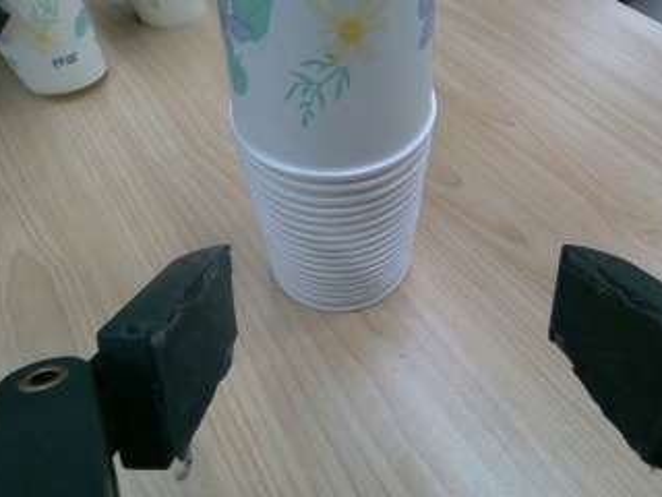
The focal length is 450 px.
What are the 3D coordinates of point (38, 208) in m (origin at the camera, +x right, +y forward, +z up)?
(-0.165, 0.262, 0.023)

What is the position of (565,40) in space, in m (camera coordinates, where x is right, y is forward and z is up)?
(0.180, 0.333, 0.160)

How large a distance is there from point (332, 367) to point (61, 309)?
0.136 metres

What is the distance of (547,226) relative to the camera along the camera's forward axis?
238mm

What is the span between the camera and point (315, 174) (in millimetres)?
140

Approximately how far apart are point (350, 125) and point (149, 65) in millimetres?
265

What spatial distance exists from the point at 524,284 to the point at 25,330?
242 millimetres

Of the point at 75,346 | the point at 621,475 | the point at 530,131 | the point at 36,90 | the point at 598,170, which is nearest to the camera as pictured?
the point at 621,475

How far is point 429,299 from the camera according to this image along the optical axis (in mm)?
218

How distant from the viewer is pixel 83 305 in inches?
8.92

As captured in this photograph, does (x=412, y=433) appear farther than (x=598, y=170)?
No

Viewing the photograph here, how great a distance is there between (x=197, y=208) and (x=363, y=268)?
0.116 m

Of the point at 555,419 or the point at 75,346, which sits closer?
the point at 555,419

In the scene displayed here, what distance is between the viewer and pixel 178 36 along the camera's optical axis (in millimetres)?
353

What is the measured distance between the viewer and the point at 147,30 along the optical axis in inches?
14.14

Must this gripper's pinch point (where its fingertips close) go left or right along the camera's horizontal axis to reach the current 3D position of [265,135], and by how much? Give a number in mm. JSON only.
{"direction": "left", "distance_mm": 35}

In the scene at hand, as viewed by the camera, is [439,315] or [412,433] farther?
[439,315]

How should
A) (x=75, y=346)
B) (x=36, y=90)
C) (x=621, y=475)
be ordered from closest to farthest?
(x=621, y=475) → (x=75, y=346) → (x=36, y=90)

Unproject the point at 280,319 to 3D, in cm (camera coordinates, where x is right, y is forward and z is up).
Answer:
(-2.4, 21.6, -3.4)

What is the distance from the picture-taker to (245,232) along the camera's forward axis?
24.6cm

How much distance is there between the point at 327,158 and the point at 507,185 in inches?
6.24

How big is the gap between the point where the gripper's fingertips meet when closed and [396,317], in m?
0.107

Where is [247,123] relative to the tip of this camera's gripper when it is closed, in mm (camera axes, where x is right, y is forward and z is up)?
(-41, 28, 45)

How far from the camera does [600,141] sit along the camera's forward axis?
272 millimetres

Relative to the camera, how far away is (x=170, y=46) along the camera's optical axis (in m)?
0.345

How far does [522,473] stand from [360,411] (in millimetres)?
69

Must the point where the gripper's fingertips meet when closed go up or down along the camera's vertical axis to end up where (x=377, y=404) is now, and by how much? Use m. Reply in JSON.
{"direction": "down", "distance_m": 0.061}
